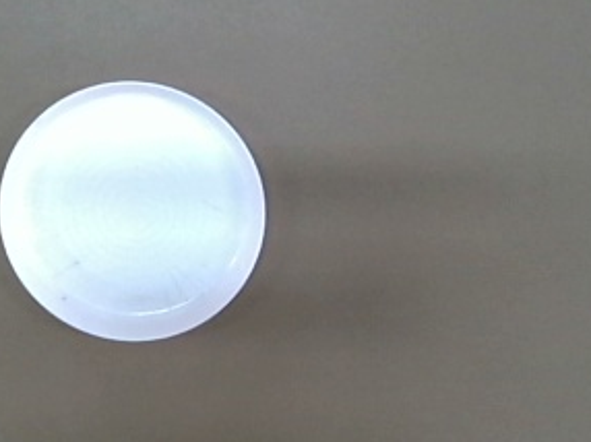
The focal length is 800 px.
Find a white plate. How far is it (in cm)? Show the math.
Pixel: (133, 207)
Opposite edges: (132, 81), (132, 341)
Apparent span = 341 - 81 = 260 px
Actual span ≈ 18.5 cm
Depth = focal length * actual span / apparent span = 800 * 18.5 / 260 = 56.9 cm
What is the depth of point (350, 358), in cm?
60.0
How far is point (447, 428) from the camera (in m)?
0.613
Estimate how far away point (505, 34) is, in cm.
55.2
